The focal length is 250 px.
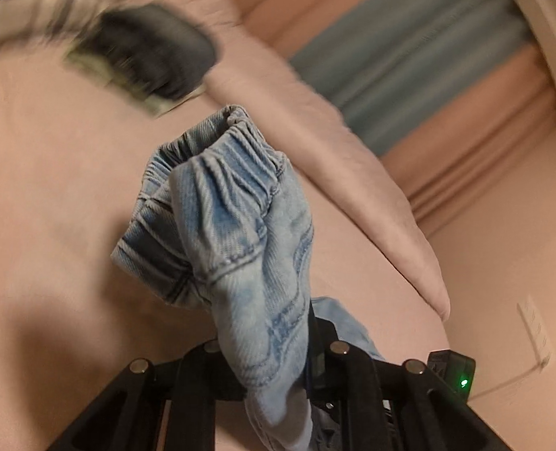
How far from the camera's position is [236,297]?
0.211 feet

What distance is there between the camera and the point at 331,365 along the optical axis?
73 mm

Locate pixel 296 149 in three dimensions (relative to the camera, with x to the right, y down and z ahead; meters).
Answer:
(0.039, -0.161, 0.506)

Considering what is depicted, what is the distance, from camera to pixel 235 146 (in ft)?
0.271

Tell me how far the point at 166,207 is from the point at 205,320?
148 millimetres

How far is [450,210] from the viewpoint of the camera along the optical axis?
141.3 centimetres

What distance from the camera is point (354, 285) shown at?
0.458m

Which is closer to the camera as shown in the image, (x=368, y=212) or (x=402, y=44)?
(x=368, y=212)

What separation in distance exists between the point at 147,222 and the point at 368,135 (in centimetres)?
133.5

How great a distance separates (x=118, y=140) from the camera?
0.252 meters

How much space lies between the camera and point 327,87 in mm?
1087

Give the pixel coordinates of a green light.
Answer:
(464, 382)

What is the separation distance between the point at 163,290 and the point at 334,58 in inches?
50.42

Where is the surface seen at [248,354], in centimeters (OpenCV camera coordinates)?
(-0.8, 3.6, 6.2)

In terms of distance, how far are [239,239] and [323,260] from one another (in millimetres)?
374

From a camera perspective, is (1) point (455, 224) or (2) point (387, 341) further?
(1) point (455, 224)

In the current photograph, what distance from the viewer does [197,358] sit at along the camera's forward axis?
70 millimetres

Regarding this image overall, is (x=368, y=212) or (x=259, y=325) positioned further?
(x=368, y=212)
